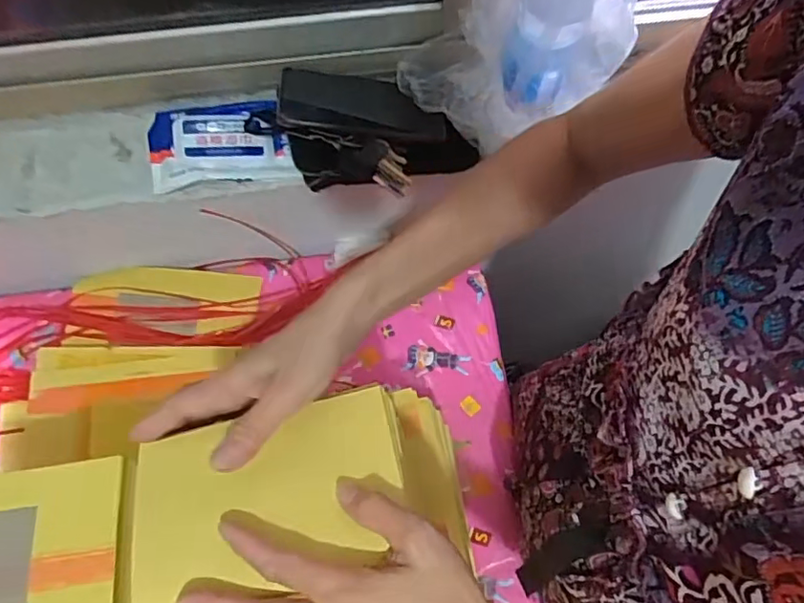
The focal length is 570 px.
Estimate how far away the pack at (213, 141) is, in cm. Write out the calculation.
Edges: (148, 153), (287, 138)
Actual size ≈ 14.8 cm
Size in pixels = sqrt((287 - 148)^2 + (153 - 138)^2) = 140 px
Depth = focal length * actual size / size in pixels = 570 * 14.8 / 140 = 60.3 cm
